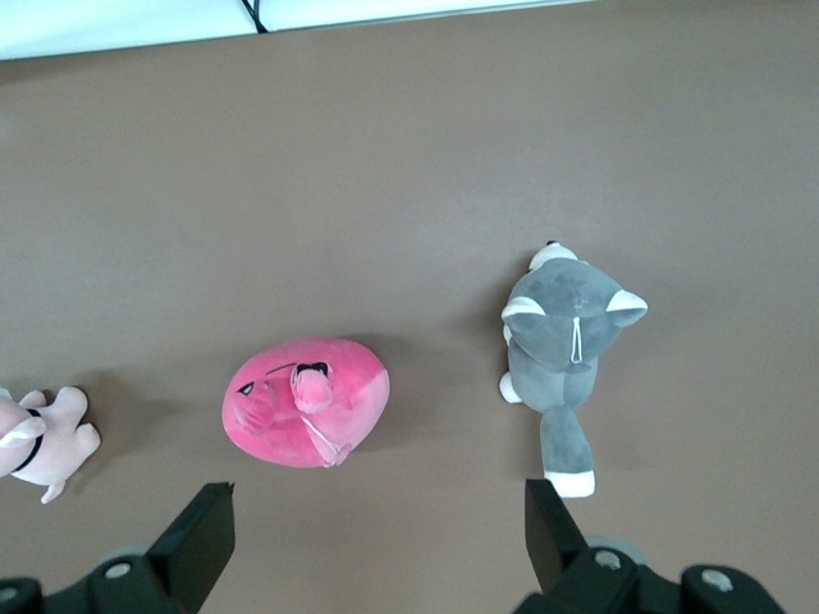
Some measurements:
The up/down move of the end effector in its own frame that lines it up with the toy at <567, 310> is 2.3 centimetres up.
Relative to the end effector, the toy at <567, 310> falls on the right.
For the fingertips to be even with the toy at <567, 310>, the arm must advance 31.1 centimetres.
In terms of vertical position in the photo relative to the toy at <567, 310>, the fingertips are further down.
